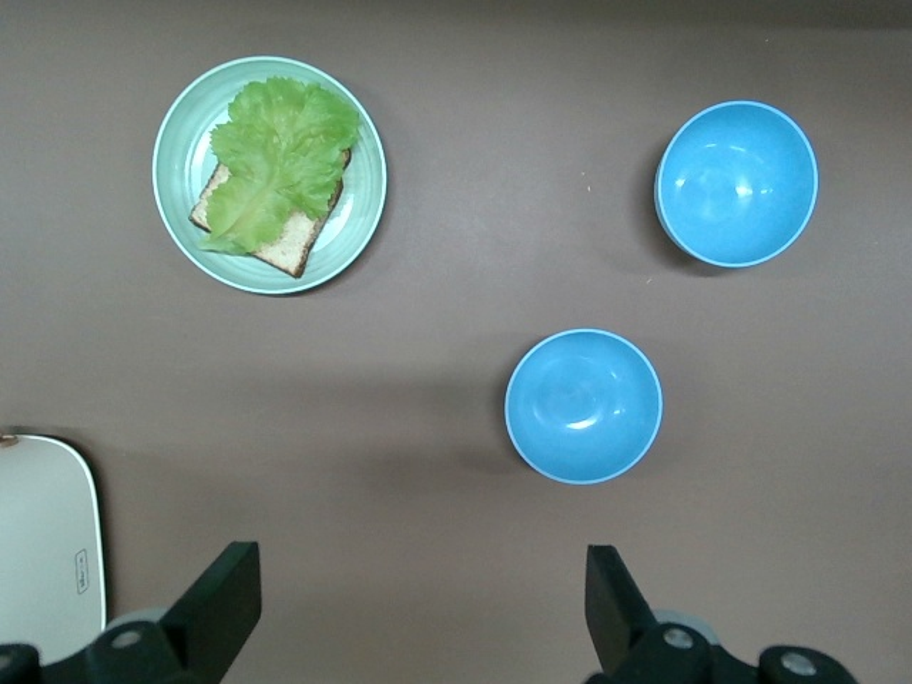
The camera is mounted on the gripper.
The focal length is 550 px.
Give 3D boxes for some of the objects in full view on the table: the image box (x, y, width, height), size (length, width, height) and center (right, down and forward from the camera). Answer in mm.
- light green plate: [152, 57, 236, 238]; [198, 198, 20]; [-163, -145, 490] mm
- blue bowl: [654, 101, 164, 167]; [130, 120, 50]; [237, -132, 478] mm
- blue bowl: [504, 329, 159, 155]; [133, 127, 47]; [111, 56, 496] mm

